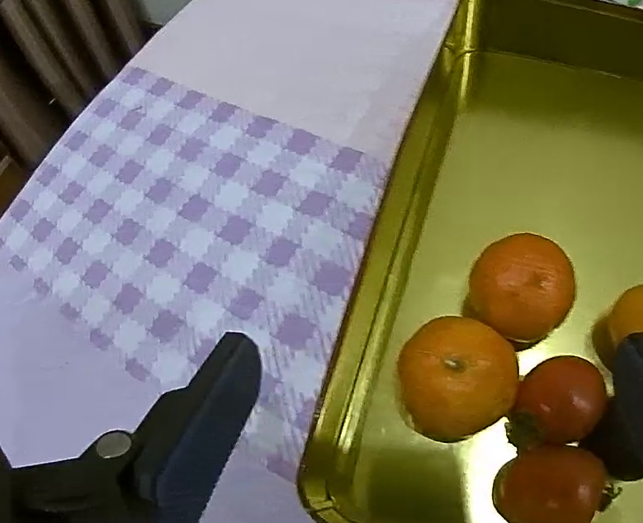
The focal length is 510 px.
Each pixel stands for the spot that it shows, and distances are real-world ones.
Q: So how far is point [153, 235] from point [423, 442]?
A: Approximately 15 centimetres.
Q: So how far is point [49, 436] from point [483, 7]?
A: Approximately 29 centimetres.
Q: So how far is point [546, 205] from point [126, 249]?
A: Approximately 19 centimetres.
Q: How far away does point [546, 205] sit from the point where this was shot?
A: Approximately 20 centimetres.
Q: Find which of point [153, 235] and point [423, 442] lies farther from the camera.
A: Point [153, 235].
Q: Compute the depth of point [483, 7] in camera coordinates.
A: Approximately 21 centimetres.
Q: What depth does the camera see point [407, 37] at?
A: Approximately 26 centimetres.
Q: Please tell me whether point [126, 249] or point [49, 436] is farther from the camera.
A: Point [126, 249].
